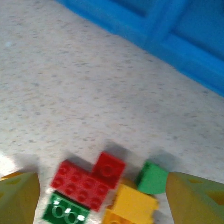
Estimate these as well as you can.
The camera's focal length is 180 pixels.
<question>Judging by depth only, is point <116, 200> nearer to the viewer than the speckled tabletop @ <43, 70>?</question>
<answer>yes</answer>
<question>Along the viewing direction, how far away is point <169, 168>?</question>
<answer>223 mm</answer>
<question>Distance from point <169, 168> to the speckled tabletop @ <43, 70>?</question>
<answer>203 mm</answer>
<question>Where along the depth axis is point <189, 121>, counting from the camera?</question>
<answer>229 mm</answer>
